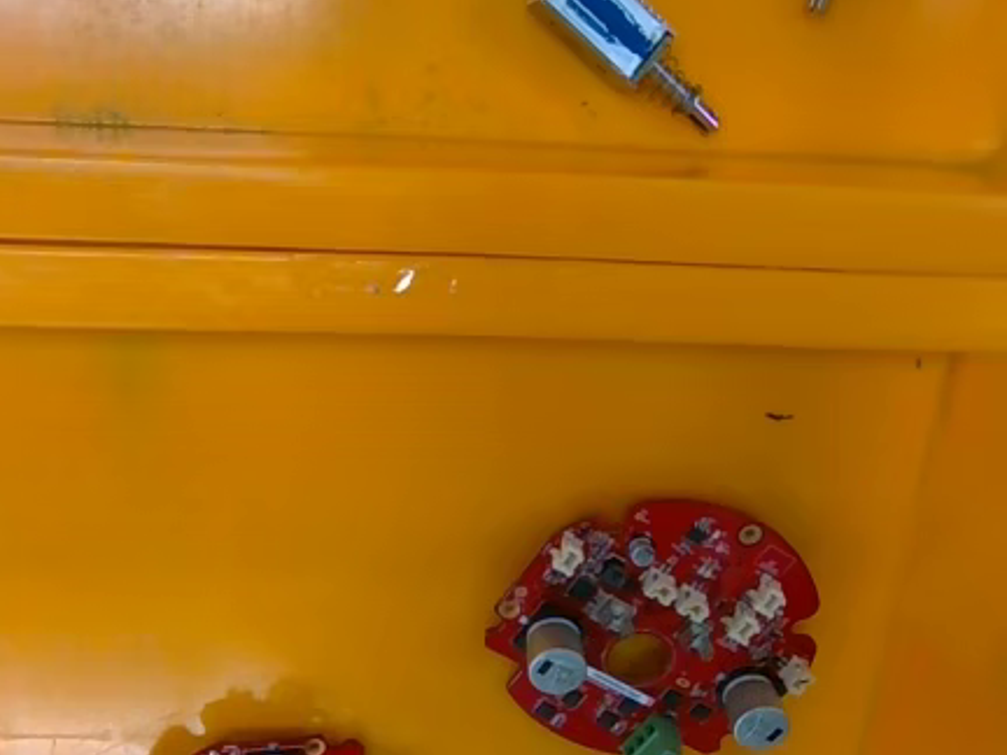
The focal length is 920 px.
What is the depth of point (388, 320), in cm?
17.3
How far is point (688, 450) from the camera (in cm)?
25.5
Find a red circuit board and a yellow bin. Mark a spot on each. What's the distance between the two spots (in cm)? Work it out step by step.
Red circuit board: at (721, 555), depth ≈ 25.1 cm
Yellow bin: at (227, 285), depth ≈ 16.9 cm
Difference in the image plane ≈ 13.1 cm
Depth difference = 25.1 − 16.9 = 8.2 cm
Distance = √(difference in the image plane² + depth difference²) = √(13.1² + 8.2²) = 15.5 cm
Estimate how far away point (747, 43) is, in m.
0.220
